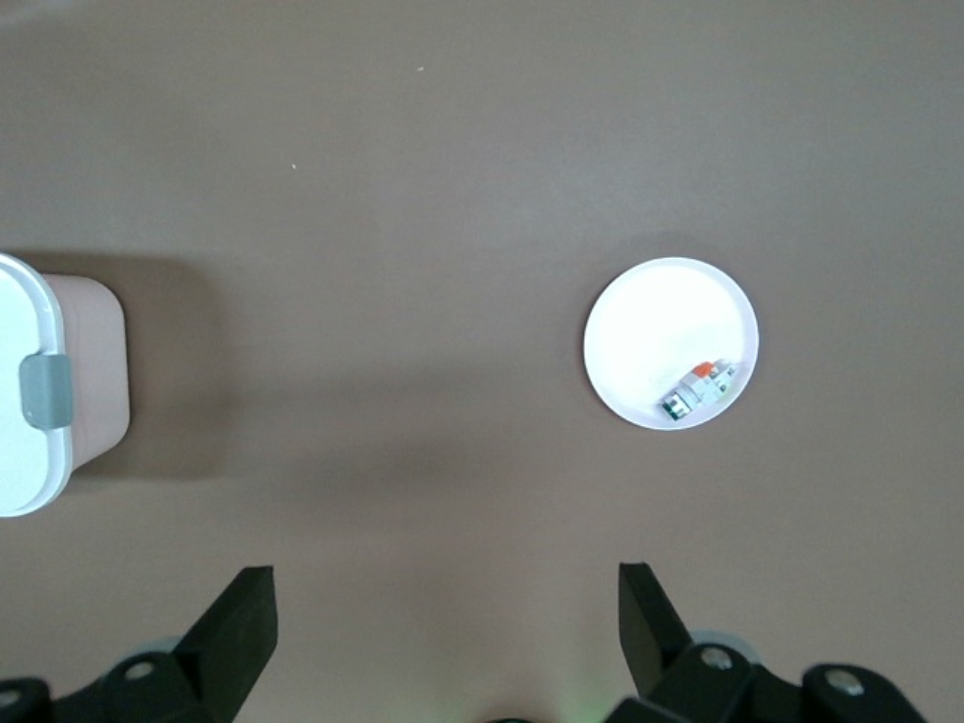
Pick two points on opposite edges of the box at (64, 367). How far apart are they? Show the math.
Actual span ≈ 20.7 cm
Edges: (64, 276), (64, 488)
Apparent span = 488 − 276 = 212 px
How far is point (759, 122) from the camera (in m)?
0.598
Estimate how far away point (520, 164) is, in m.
0.611
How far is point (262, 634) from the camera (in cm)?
14.1
